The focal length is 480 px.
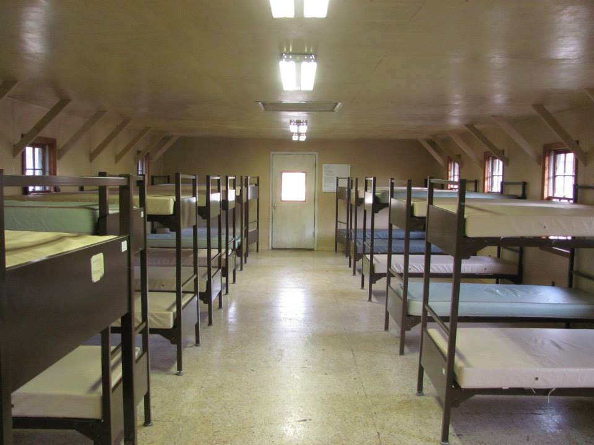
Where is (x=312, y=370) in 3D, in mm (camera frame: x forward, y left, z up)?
(4047, -129, -1257)

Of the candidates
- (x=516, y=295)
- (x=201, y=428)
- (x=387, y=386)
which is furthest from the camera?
(x=516, y=295)

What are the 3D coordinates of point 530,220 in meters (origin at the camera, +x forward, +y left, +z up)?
(2.64, -1.29, 0.01)

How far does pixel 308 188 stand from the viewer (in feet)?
35.4

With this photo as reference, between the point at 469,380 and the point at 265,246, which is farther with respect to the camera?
the point at 265,246

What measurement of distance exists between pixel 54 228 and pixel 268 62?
1.80m

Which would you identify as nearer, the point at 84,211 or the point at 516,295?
the point at 84,211

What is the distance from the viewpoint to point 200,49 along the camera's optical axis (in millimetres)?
3061

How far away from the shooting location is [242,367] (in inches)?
161

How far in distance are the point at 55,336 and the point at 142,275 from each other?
1.27 meters

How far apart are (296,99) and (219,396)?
121 inches

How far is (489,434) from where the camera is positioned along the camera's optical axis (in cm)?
305

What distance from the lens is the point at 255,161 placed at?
10570 millimetres

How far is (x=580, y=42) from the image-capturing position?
277cm

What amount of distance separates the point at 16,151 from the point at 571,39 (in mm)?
4933

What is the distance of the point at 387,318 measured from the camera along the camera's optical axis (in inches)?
200

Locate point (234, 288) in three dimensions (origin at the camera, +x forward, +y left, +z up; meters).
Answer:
(7.01, 0.92, -0.98)

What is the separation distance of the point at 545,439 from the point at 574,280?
266cm

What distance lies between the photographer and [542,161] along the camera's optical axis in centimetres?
588

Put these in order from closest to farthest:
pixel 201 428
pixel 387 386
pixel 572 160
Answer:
pixel 201 428
pixel 387 386
pixel 572 160

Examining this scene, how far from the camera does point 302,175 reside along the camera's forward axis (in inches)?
424

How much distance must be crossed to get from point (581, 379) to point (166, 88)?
395 cm

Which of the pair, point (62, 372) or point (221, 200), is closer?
point (62, 372)
